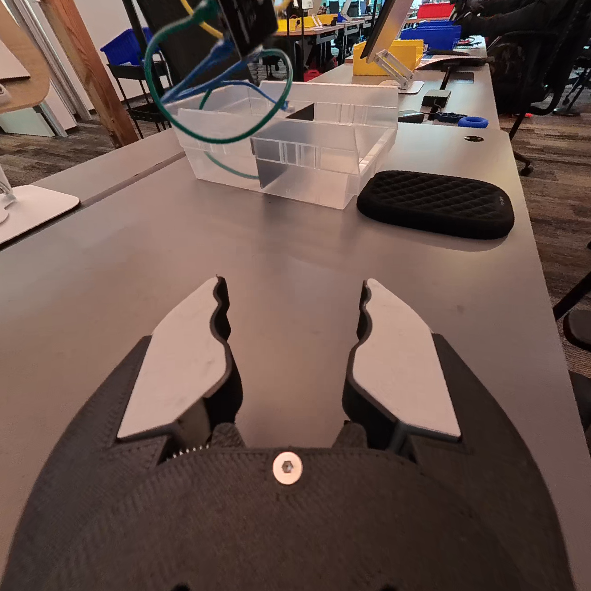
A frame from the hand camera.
### How far is the bin @ [287, 144] from where the picture was taken?
A: 302 mm
B: 587 mm
A

### What's the camera depth reading for the spot at pixel [387, 393]?
A: 68 mm
B: 44 mm
A

### does the switch @ [247, 25] sit closer to the lens than the spot at pixel [94, 389] does
A: Yes
B: No
B

### Does the camera see the spot at pixel [277, 400] from a shorter distance than the grey table @ [160, 255]?
A: Yes
B: No
A

